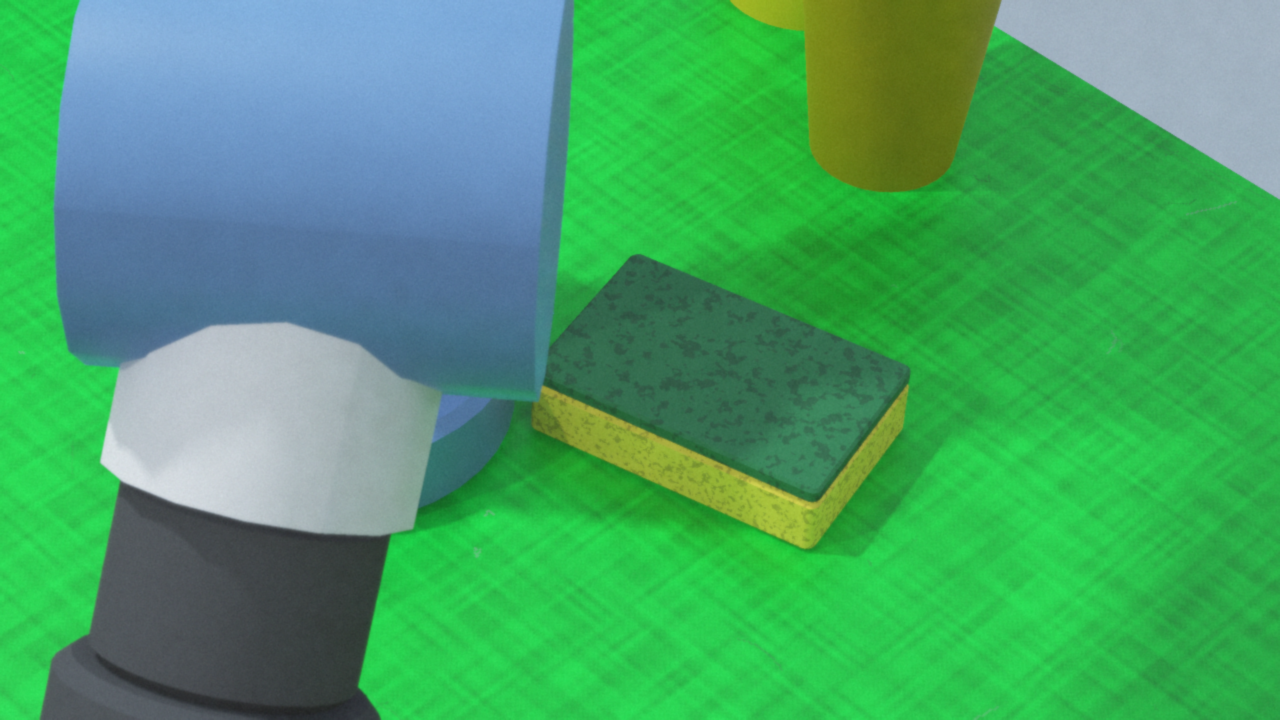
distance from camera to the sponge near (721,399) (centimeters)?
103.1 cm or so.
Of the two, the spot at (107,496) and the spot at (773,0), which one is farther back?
The spot at (773,0) is the more distant one.
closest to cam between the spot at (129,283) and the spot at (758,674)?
The spot at (129,283) is the nearer one.
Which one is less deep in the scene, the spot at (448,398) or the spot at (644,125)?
The closer one is the spot at (448,398).
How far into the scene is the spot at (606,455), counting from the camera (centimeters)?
About 104.4 cm from the camera.
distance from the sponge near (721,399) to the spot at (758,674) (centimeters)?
I get 9.5 cm.
